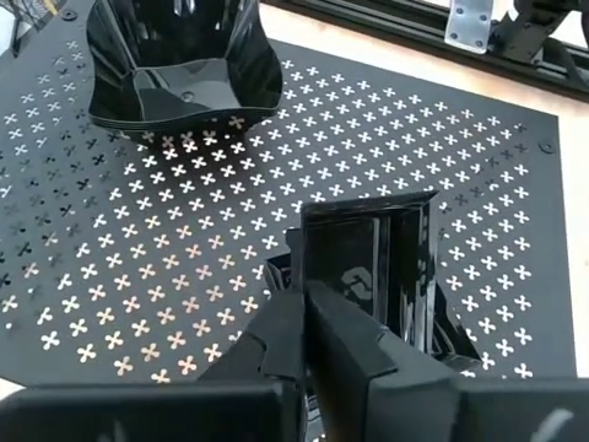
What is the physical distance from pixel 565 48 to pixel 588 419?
62.6cm

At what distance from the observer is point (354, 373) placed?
6.5 cm

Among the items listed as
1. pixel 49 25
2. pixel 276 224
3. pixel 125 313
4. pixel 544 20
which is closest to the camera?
pixel 125 313

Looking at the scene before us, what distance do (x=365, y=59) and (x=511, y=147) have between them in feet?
0.948

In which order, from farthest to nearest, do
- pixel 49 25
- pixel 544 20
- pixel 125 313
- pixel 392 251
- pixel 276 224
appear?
pixel 544 20 > pixel 49 25 > pixel 276 224 > pixel 125 313 > pixel 392 251

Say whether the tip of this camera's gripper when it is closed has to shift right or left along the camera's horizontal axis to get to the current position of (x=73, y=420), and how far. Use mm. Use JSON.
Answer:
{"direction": "left", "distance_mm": 21}

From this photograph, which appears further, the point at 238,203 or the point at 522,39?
the point at 522,39

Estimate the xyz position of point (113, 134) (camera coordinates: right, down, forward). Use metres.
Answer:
(-0.100, -0.048, 0.210)

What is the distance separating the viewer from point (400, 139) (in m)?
0.231

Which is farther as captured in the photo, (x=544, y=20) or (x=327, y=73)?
(x=544, y=20)

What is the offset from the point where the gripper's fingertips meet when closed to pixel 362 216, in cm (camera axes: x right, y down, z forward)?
(2.0, -2.2, 1.3)

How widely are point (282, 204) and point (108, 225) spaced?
86 millimetres

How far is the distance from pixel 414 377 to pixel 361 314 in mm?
25

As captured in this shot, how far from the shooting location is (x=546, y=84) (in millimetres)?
533

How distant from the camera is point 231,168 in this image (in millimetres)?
210

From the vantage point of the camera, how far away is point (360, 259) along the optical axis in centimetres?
12.7

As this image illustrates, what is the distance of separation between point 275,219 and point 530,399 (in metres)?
0.165

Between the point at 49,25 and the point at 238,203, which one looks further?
the point at 49,25

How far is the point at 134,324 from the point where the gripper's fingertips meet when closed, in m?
0.093

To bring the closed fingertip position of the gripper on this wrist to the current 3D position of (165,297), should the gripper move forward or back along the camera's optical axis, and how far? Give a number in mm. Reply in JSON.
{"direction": "forward", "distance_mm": 62}

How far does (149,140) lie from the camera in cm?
21.2

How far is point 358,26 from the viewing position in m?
0.498

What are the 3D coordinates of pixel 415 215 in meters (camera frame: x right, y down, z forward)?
(0.036, -0.002, 0.124)

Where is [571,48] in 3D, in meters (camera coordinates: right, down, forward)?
(0.352, -0.220, 0.537)

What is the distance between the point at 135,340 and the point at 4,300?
0.061 metres

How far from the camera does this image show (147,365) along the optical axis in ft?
0.519

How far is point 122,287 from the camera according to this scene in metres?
0.172
